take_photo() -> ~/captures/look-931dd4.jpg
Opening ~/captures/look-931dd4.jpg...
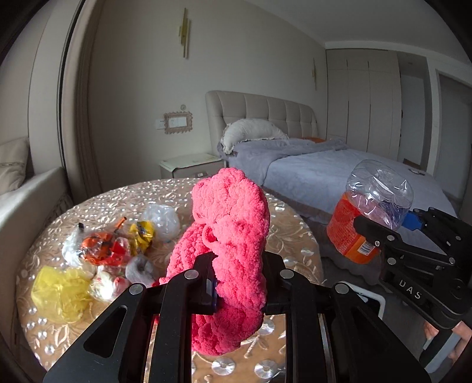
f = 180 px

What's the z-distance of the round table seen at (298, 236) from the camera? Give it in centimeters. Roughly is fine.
37 cm.
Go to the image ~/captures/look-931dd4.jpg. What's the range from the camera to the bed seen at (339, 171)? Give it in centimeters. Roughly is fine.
102 cm.
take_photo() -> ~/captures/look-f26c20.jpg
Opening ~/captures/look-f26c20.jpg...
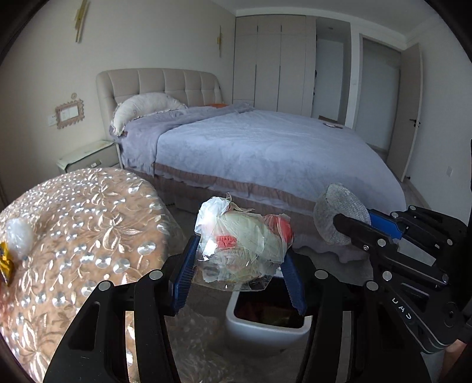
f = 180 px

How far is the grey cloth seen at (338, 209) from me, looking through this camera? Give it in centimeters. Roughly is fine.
13 cm.
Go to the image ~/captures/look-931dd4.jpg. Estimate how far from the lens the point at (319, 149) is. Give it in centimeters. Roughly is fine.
165 cm.
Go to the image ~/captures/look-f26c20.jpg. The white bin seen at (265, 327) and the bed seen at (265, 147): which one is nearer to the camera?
The white bin.
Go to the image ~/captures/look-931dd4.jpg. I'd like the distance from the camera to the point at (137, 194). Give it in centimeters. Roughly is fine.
59 cm.
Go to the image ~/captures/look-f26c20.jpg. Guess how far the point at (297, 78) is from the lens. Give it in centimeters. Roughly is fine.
253 cm.
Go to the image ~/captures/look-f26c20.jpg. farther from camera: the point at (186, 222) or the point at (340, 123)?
The point at (340, 123).
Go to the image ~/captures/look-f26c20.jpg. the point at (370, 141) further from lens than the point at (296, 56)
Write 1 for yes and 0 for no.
1
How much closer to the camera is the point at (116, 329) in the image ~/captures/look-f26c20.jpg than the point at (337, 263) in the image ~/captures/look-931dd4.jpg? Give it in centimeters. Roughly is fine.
87 cm.
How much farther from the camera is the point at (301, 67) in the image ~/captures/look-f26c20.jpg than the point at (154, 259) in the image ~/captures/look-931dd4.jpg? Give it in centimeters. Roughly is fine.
209 cm.
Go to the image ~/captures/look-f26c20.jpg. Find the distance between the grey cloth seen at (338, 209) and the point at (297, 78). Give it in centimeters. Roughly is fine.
331 cm.
